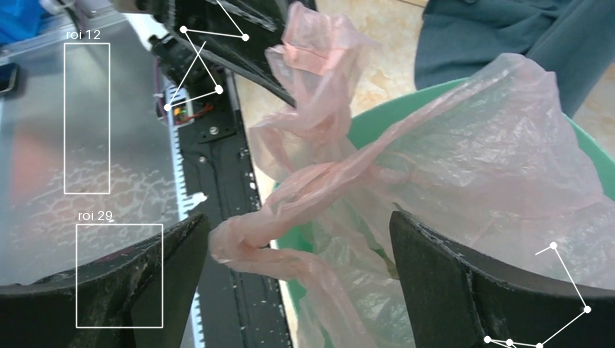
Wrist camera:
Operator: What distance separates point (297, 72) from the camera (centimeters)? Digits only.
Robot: 10.7
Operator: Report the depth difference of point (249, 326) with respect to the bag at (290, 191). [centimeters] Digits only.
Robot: 30.5
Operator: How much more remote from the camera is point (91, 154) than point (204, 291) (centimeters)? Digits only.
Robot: 10.7
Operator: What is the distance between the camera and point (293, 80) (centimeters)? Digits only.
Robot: 10.8
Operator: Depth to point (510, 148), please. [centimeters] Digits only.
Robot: 13.1
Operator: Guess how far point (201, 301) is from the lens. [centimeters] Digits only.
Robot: 44.0
